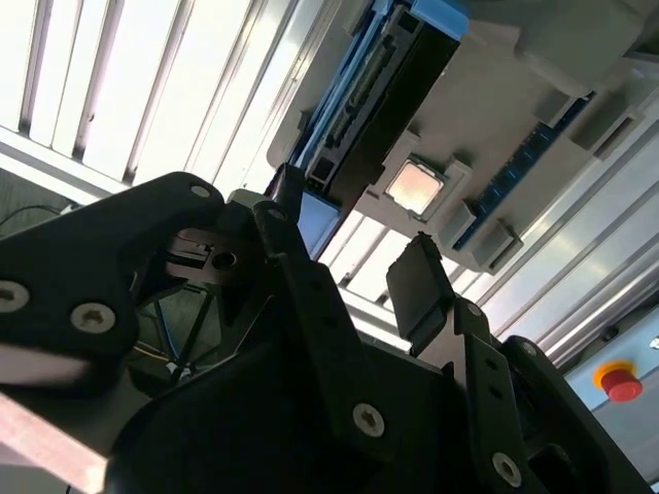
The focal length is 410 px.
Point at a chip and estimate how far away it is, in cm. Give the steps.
Location: (415, 188)
Opposite edges: (401, 205), (427, 170)
Apparent size = √((427 − 401)² + (205 − 170)²) = 44 px
True size ≈ 3.2 cm
Distance = focal length × true size / apparent size = 410 × 3.2 / 44 = 29.8 cm
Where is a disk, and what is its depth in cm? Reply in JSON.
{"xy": [396, 89], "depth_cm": 13.5}
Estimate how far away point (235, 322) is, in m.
0.101
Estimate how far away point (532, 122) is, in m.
0.281
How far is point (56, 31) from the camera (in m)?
0.269
